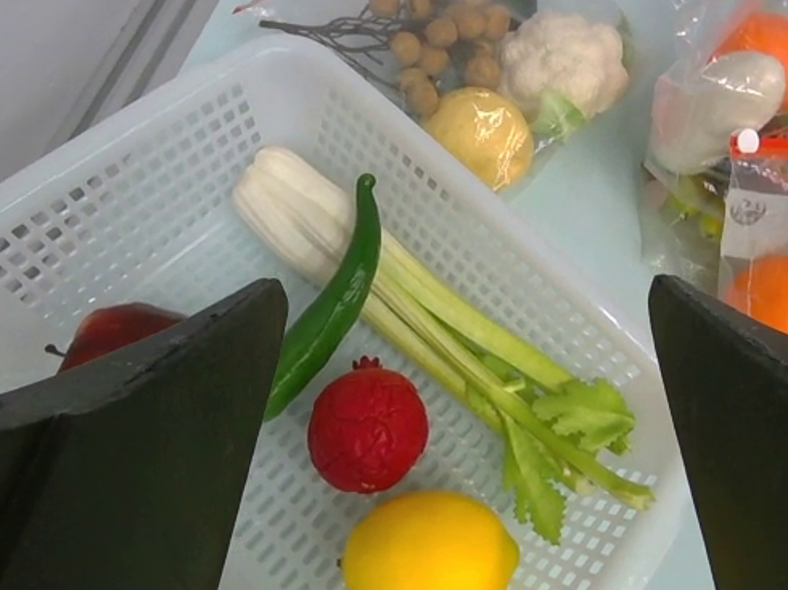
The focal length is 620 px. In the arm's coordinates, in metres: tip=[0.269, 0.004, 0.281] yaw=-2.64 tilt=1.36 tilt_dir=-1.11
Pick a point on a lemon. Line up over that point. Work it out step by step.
Lemon: pixel (426, 544)
Spot straight below the gripper: (397, 417)
Offset right in the picture ≈ 0.017 m
Offset up in the picture ≈ -0.061 m
Picture right, in the arm's axes = (cos(yaw), sin(yaw)) = (cos(-2.64), sin(-2.64)) = (-0.877, -0.481)
Picture up, in the arm's axes = (-sin(yaw), cos(yaw)) = (0.481, -0.877)
Move = offset right × picture right + offset up × picture up = 0.017 × (-0.877, -0.481) + (-0.061) × (0.481, -0.877) = (-0.044, 0.045) m
New position = tip + move = (0.269, 0.004) + (-0.044, 0.045) = (0.225, 0.049) m
Length of the move = √((-0.044)² + 0.045²) = 0.063 m
Lined up before moving (within 0.02 m)? 0.063 ≥ 0.02, so no
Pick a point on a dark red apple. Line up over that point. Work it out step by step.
Dark red apple: pixel (108, 330)
Spot straight below the gripper: (397, 417)
Offset right in the picture ≈ -0.147 m
Offset up in the picture ≈ 0.036 m
Picture right, in the arm's axes = (cos(yaw), sin(yaw)) = (cos(-2.64), sin(-2.64)) = (-0.877, -0.481)
Picture up, in the arm's axes = (-sin(yaw), cos(yaw)) = (0.481, -0.877)
Move = offset right × picture right + offset up × picture up = -0.147 × (-0.877, -0.481) + 0.036 × (0.481, -0.877) = (0.146, 0.039) m
New position = tip + move = (0.269, 0.004) + (0.146, 0.039) = (0.415, 0.043) m
Length of the move = √(0.146² + 0.039²) = 0.151 m
Lined up before moving (within 0.02 m)? 0.151 ≥ 0.02, so no
